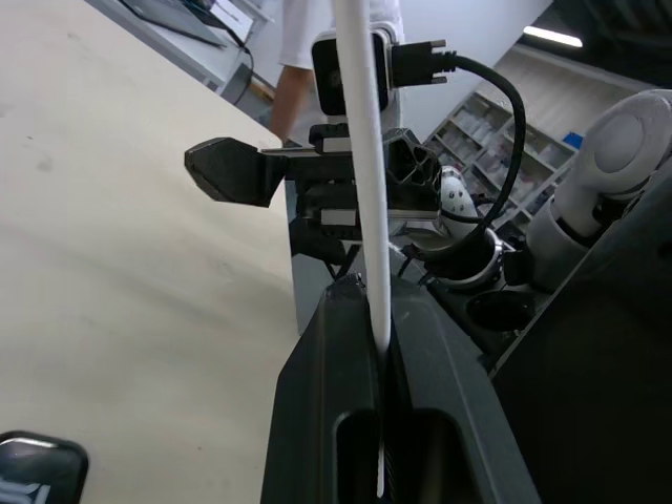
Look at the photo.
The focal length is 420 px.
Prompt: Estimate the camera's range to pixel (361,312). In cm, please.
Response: 7.1 centimetres

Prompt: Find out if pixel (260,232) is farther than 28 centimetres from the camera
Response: yes

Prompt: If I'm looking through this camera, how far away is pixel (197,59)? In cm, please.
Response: 89.5 centimetres

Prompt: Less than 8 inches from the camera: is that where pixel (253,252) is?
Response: no

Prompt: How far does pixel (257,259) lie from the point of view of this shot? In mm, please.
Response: 363 millimetres

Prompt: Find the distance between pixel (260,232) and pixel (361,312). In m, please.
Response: 0.340 metres

